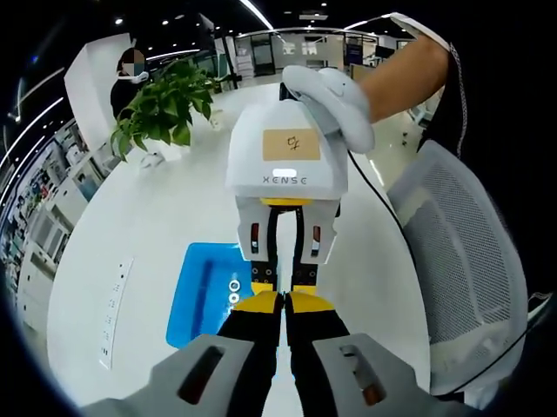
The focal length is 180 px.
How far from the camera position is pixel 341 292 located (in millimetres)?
244

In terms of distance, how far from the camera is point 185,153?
1.916 feet

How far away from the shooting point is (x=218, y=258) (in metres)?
0.29

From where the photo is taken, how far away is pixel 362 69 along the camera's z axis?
11.291 ft

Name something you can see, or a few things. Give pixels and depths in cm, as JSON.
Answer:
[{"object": "container", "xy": [196, 296], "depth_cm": 24.8}]

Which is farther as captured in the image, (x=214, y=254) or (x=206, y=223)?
(x=206, y=223)

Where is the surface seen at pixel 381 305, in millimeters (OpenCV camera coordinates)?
(148, 143, 218)

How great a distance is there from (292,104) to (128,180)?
2.606 feet

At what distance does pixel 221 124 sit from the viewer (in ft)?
2.19

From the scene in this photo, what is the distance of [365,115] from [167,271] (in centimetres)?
37.5

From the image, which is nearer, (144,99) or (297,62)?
(144,99)

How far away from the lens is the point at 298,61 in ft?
13.63

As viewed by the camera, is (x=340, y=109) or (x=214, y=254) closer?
(x=340, y=109)

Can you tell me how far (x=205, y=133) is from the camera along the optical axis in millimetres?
692

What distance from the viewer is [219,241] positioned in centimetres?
32.7

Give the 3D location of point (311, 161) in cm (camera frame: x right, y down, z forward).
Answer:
(1.2, -2.1, 7.7)

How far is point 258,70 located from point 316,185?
639.3cm

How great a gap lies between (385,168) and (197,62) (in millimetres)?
5817
